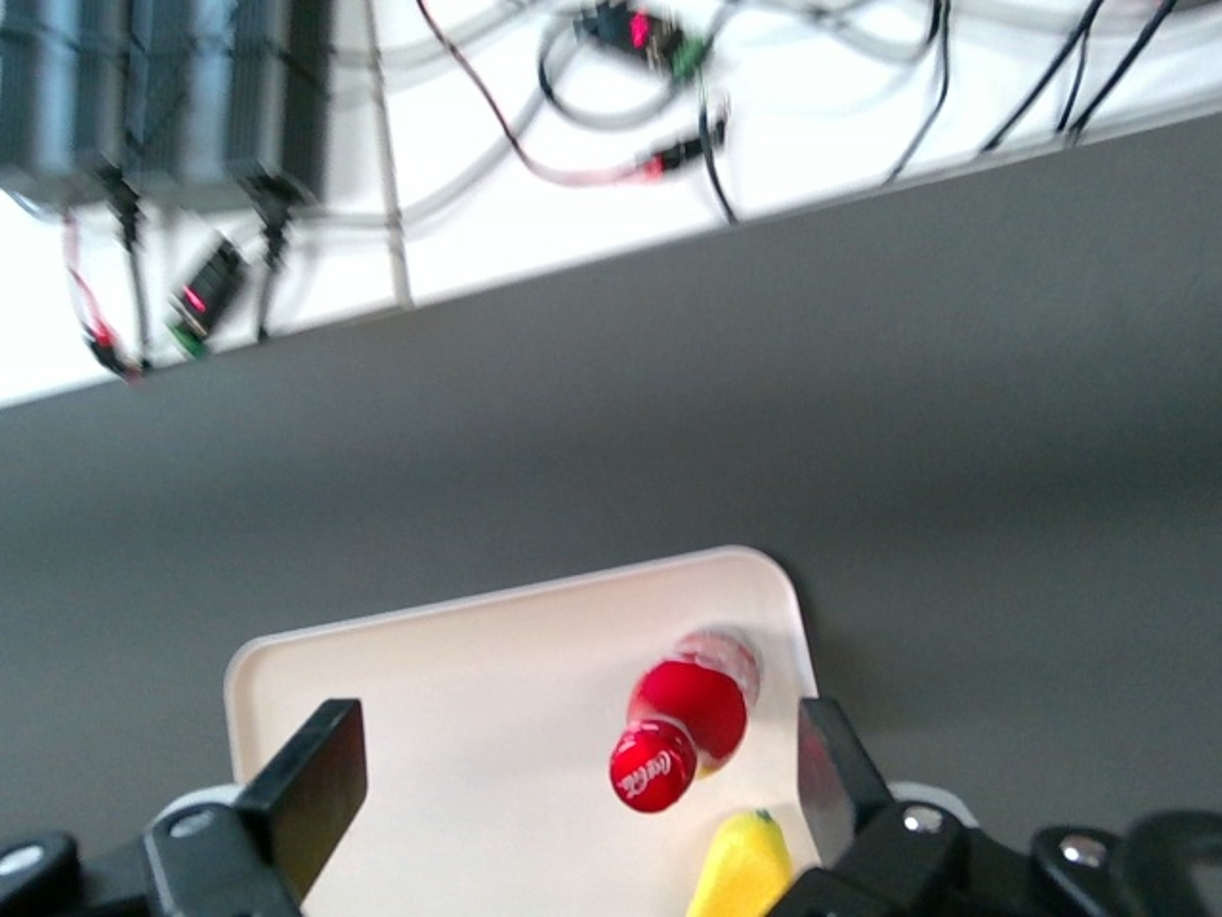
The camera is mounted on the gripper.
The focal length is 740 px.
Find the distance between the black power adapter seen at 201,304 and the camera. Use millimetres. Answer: 523 millimetres.
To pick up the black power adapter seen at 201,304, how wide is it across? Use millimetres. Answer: 32 millimetres.
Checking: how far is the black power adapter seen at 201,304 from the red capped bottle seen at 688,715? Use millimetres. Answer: 454 millimetres.
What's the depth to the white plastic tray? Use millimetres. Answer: 455 millimetres.
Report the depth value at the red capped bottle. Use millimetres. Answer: 289 millimetres.
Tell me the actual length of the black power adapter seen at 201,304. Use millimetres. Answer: 81 millimetres.
